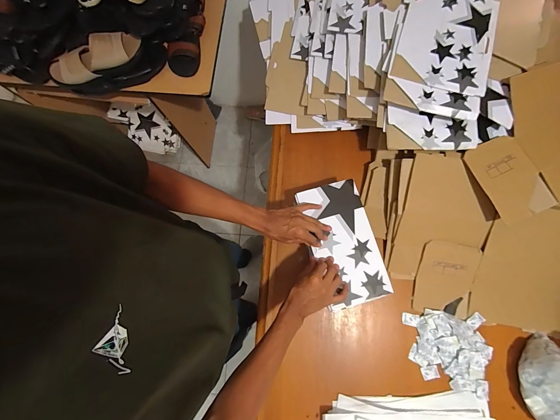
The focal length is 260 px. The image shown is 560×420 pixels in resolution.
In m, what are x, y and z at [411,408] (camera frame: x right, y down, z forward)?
(0.308, 0.465, 0.617)

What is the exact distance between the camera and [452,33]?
61.5cm

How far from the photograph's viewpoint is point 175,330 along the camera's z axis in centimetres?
30.7

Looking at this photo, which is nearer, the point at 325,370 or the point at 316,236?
the point at 316,236

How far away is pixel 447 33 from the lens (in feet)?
2.015

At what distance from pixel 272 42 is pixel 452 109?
57.7 cm

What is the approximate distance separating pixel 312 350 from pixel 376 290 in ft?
0.744

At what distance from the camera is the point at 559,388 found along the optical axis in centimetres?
57.2

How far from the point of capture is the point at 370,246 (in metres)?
0.617

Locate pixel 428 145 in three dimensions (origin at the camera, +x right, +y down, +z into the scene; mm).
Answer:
(347, -150, 611)

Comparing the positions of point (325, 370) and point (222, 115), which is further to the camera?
point (222, 115)

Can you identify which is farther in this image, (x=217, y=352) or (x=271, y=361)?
(x=271, y=361)

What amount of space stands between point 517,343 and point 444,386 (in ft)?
0.715

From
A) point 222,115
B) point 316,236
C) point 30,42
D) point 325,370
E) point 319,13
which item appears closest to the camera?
point 316,236

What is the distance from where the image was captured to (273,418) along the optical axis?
643 mm

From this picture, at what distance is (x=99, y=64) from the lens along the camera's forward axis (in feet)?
2.618

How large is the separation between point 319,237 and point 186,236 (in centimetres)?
30.8

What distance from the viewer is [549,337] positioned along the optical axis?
660 mm

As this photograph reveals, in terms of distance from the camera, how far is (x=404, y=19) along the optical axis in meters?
0.633

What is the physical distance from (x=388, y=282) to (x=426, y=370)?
26.1cm

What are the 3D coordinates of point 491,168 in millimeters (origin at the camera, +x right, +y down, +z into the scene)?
(492, -97, 610)

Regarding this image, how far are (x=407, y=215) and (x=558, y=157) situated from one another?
0.359 metres

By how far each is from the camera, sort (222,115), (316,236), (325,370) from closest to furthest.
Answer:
(316,236), (325,370), (222,115)
